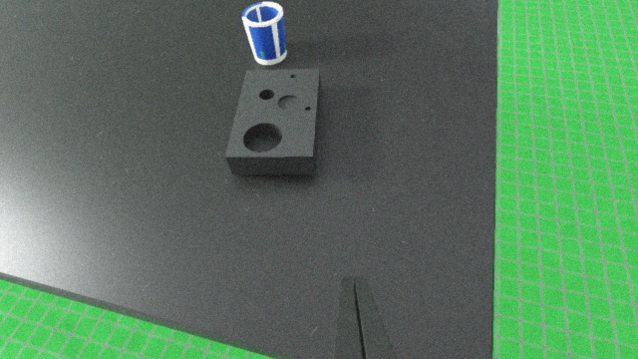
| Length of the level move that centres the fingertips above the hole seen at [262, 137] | 23.4 centimeters |
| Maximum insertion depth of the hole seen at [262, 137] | 1.6 centimeters |
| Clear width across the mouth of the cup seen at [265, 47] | 4.1 centimeters |
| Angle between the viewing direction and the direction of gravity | 36 deg |
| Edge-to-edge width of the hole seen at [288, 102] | 2.3 centimeters |
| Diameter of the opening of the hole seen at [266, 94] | 1.7 centimeters |
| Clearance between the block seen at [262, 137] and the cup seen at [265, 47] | 4.4 centimeters |
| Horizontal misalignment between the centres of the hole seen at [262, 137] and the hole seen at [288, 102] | 5.4 centimeters |
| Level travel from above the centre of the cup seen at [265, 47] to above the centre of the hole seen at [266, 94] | 11.1 centimeters |
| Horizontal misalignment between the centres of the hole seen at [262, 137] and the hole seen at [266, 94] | 6.3 centimeters |
